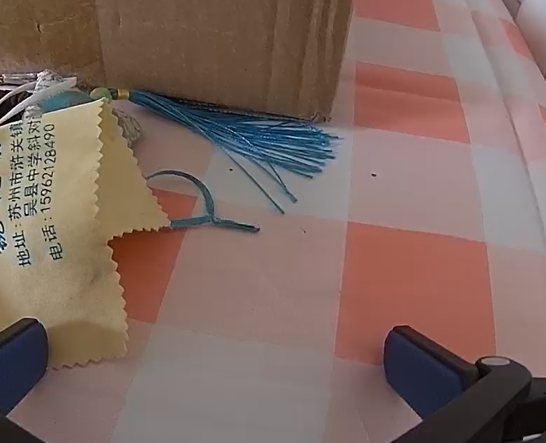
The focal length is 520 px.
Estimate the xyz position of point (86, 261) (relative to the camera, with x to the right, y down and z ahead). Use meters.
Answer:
(-0.054, 0.012, 0.144)

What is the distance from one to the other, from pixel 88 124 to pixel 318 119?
98mm

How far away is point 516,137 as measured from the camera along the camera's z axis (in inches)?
9.41

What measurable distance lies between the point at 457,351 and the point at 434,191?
72 mm

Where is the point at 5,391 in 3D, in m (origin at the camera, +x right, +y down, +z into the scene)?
(-0.059, 0.039, 0.102)

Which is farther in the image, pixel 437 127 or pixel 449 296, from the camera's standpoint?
pixel 437 127

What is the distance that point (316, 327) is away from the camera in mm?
160

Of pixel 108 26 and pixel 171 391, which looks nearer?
pixel 171 391

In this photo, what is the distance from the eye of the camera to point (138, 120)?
215mm

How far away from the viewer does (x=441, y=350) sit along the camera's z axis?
11.4cm

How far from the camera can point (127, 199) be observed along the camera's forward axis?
0.522 feet

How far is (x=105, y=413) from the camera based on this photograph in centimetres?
13.3

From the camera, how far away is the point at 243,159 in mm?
208

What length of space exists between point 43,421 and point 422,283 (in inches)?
5.07

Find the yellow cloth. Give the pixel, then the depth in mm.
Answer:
(12,238), 144 mm

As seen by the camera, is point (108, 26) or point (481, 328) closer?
point (481, 328)

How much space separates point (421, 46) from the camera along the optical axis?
11.19 inches

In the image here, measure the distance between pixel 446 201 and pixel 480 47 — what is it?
0.499 ft
